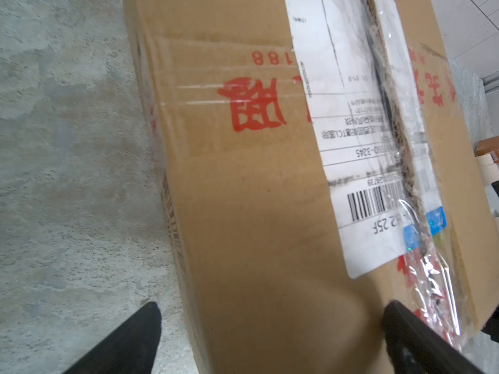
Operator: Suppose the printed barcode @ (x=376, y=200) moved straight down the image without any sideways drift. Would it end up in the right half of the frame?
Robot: Yes.
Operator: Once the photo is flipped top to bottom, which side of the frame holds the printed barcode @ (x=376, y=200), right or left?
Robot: Right.
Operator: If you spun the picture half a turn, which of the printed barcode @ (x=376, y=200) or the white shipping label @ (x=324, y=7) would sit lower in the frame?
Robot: The white shipping label.
